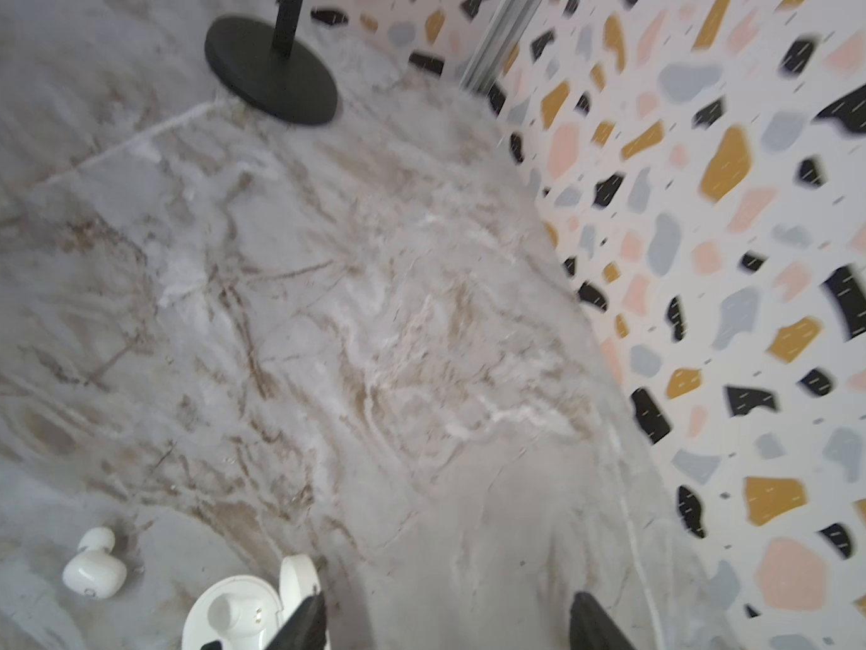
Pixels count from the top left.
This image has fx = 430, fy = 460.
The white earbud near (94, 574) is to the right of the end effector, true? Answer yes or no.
No
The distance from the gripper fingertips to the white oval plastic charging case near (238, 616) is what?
14.0cm
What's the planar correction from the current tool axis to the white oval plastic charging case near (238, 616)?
Left 9.1cm; down 8.7cm
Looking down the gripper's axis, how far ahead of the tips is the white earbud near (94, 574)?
6.1cm
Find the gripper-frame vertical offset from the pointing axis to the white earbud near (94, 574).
Down 6.0cm
